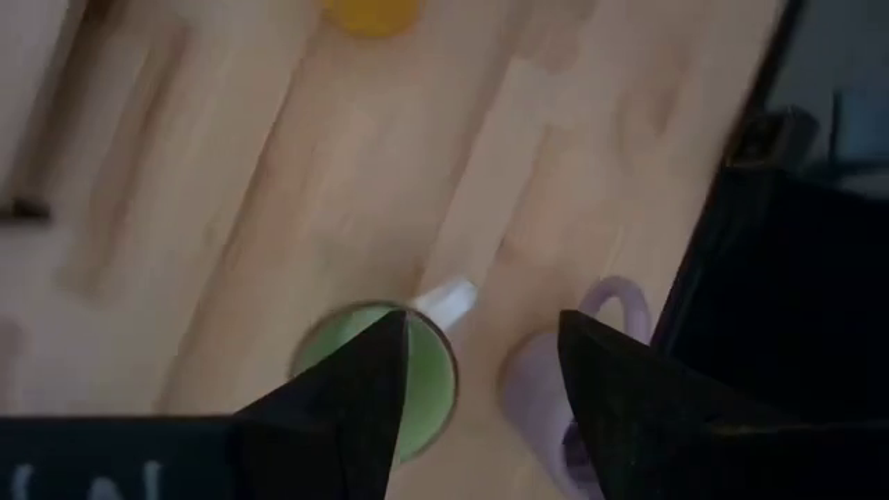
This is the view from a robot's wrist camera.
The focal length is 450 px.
[request] Is nudging the purple mug at [535, 390] to the left in the camera frame the way to close the gap between it and the gripper?
[reply] Yes.
[request] Which sideways direction, left or right, would not bring the gripper nearer to the purple mug at [535, 390] as the camera sees it?
[reply] Left.
